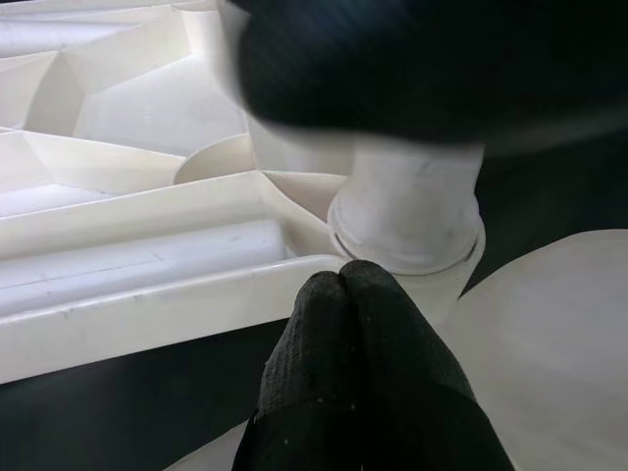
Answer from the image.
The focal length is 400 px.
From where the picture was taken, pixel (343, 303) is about 0.08 metres away.
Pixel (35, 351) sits 0.13 metres from the camera.
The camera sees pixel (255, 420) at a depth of 0.06 metres.
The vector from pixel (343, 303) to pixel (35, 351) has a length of 0.11 metres.
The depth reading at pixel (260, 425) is 0.06 metres.
